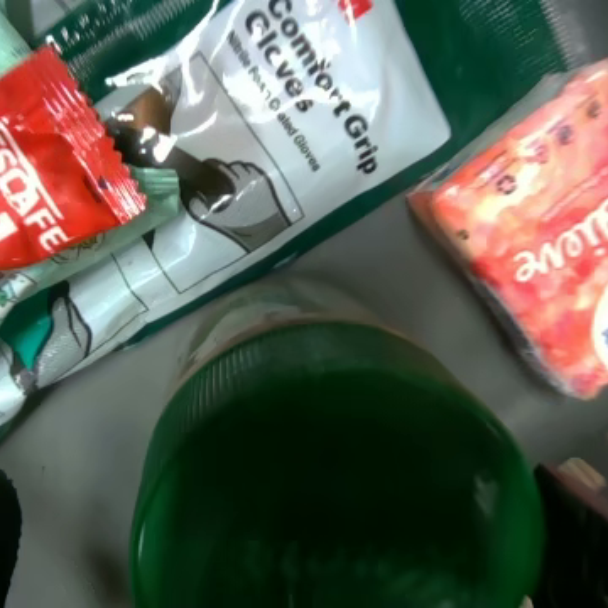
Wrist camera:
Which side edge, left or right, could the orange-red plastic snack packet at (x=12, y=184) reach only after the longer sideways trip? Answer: Right.
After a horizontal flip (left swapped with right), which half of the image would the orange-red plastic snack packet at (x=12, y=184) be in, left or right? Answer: Right.
